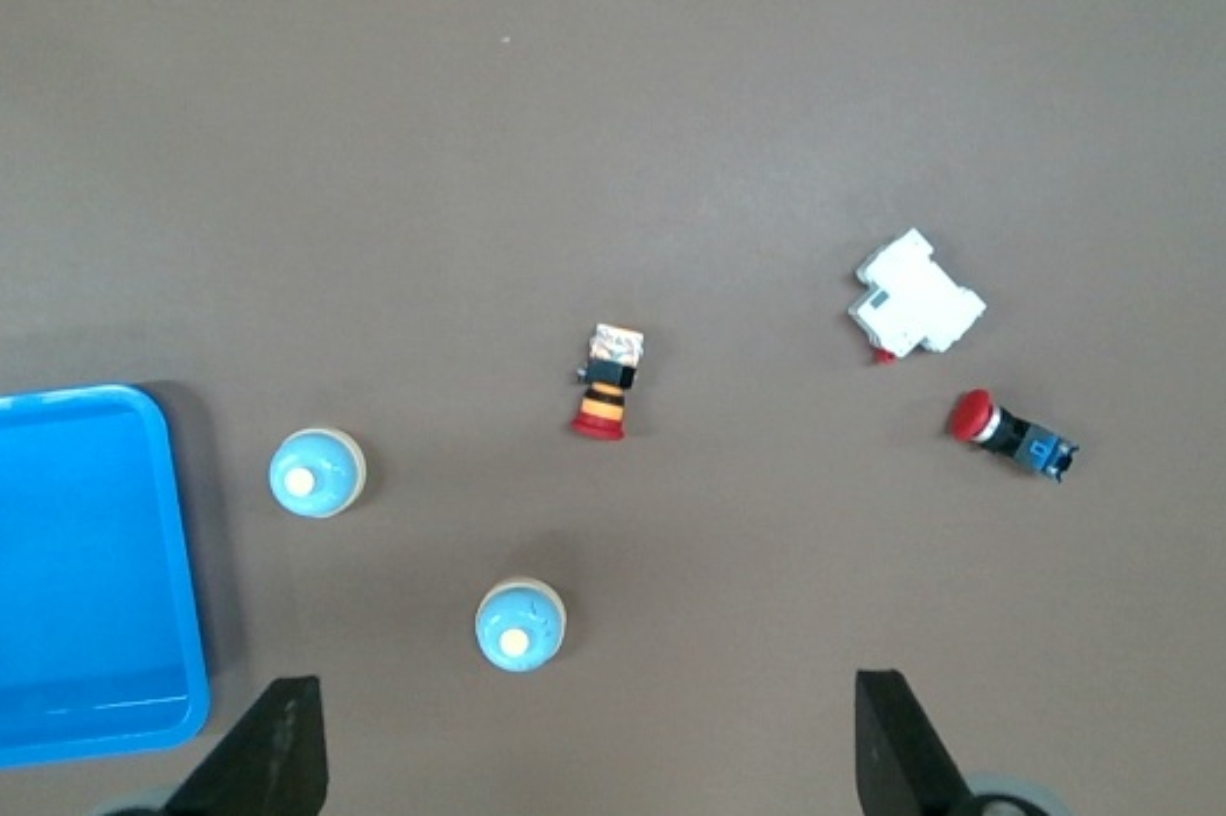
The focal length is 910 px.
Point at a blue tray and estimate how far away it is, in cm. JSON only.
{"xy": [50, 646], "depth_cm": 66.0}
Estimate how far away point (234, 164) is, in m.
0.638
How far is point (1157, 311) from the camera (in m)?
0.635
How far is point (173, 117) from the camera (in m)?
0.636
